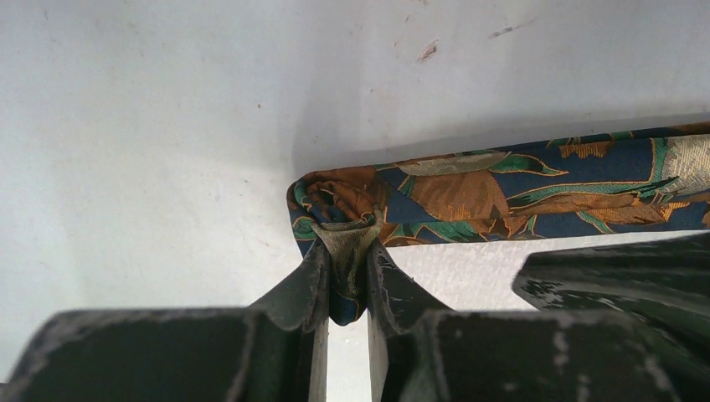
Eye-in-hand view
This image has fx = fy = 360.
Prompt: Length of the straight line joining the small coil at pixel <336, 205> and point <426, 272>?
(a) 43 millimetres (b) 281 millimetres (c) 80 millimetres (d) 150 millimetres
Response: c

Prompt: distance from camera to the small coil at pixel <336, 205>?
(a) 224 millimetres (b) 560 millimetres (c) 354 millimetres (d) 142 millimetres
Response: d

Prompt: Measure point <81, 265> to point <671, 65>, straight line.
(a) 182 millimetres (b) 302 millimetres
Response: b

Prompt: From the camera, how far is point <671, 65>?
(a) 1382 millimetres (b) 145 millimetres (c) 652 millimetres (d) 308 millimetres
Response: b

